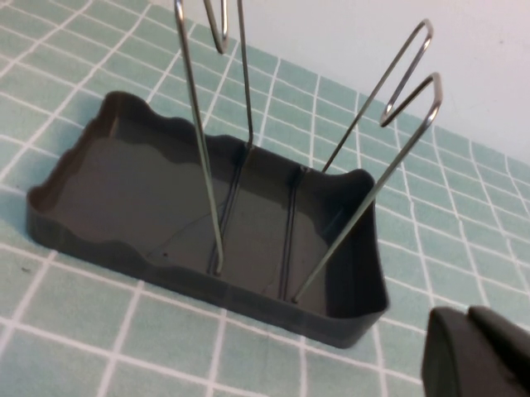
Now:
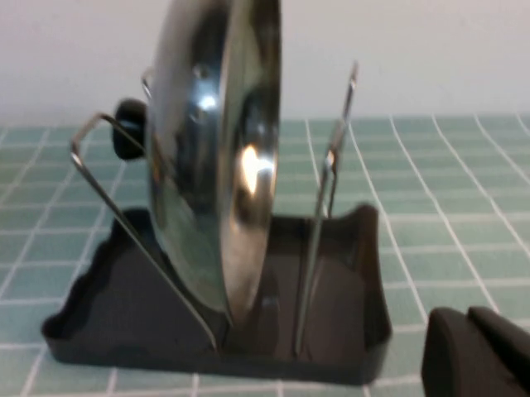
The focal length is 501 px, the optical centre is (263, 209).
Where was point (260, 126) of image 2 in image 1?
hidden
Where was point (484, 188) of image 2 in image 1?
[457, 210]
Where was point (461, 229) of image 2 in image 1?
[427, 239]
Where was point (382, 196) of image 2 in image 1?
hidden
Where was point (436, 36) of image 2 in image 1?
[471, 50]
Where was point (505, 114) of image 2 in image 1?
[495, 152]
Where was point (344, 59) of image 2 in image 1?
[379, 33]
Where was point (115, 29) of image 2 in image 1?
out of view
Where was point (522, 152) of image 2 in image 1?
[499, 192]
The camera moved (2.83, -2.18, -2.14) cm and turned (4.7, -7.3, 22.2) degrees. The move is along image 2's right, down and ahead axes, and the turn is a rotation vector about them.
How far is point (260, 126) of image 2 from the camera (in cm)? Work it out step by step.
In image 1: hidden, so can't triangulate
Estimated depth ≈ 34.1 cm
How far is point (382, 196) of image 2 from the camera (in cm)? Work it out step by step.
In image 1: hidden, so can't triangulate
Estimated depth ≈ 45.3 cm
